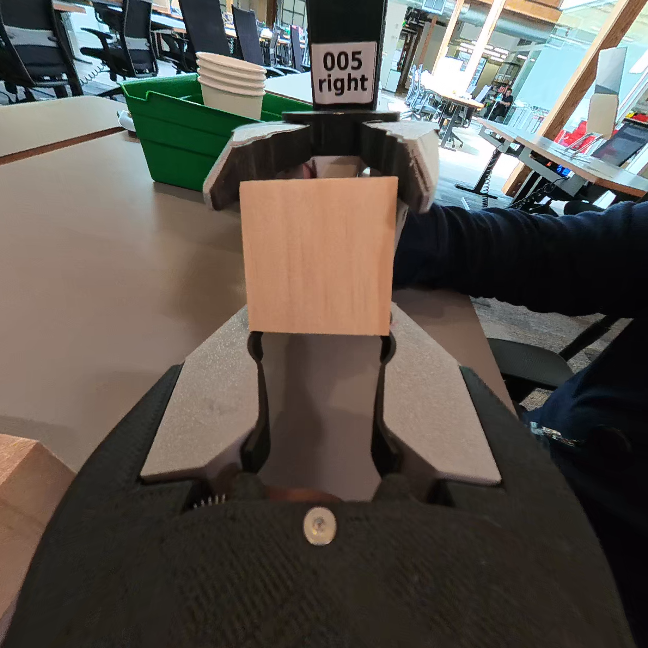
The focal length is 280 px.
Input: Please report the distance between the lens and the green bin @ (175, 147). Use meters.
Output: 0.353 m
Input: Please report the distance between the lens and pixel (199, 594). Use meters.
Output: 0.041 m
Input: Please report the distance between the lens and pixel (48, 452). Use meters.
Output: 0.112 m
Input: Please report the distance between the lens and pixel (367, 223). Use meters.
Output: 0.091 m
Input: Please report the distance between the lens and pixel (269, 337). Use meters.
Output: 0.234 m
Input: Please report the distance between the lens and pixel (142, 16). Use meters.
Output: 2.708 m
